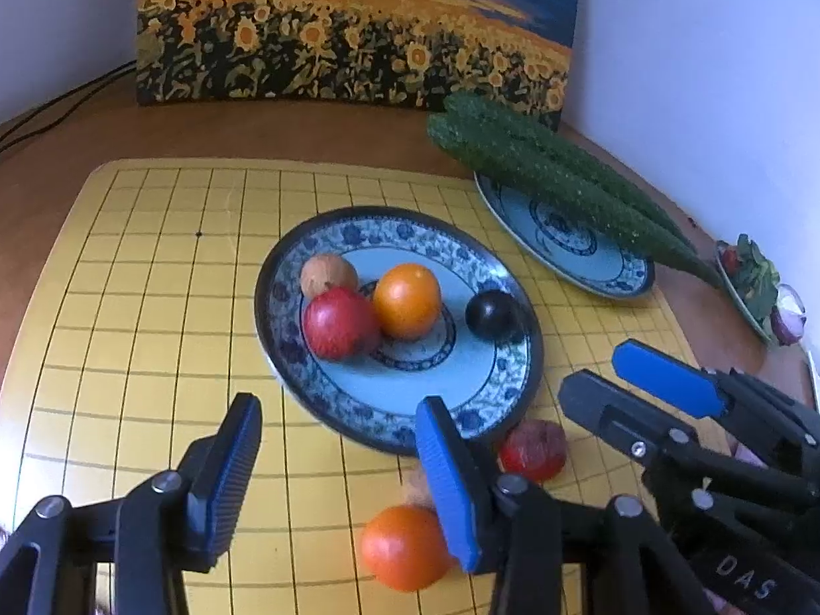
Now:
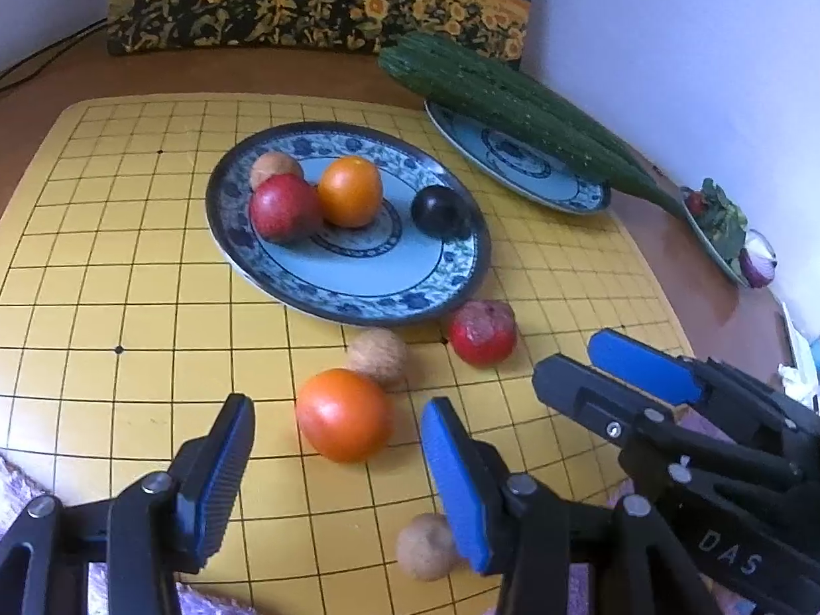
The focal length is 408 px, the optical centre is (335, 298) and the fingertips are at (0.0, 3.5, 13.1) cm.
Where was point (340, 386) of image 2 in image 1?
[397, 520]
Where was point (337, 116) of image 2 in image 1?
[386, 194]
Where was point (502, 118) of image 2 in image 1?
[553, 195]
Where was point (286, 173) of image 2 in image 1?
[341, 285]
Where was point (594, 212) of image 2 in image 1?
[639, 293]
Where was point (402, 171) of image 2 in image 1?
[454, 263]
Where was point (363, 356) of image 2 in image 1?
[420, 490]
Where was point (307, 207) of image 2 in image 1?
[365, 327]
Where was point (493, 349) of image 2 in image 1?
[544, 472]
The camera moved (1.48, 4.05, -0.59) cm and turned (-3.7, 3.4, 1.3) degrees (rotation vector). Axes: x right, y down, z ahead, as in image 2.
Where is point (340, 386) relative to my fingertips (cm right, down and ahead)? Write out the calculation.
Same point in image 1: (397, 520)
Lens distortion: too large to triangulate
Depth ≈ 12.9 cm
Right of the camera = (x - centre x) · depth / focal length = (340 - 335) · 12.9 / 408 = 0.2 cm
Down from the camera = (y - centre y) · depth / focal length = (386 - 298) · 12.9 / 408 = 2.8 cm
From the fingertips = (right, down, depth) - fingertips = (0.2, 2.8, 12.9) - (0.0, 3.5, 13.1) = (0.2, -0.7, -0.2) cm
Between the fingers? yes
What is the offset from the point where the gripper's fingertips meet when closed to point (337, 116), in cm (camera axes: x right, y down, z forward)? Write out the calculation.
Same point in image 1: (386, 194)
Lens distortion: too large to triangulate
Depth ≈ 27.8 cm
Right of the camera ≈ 0.2 cm
Down from the camera ≈ -13.4 cm
From the fingertips = (right, down, depth) - fingertips = (0.2, -13.4, 27.8) - (0.0, 3.5, 13.1) = (0.2, -16.9, 14.7) cm
Between the fingers? no
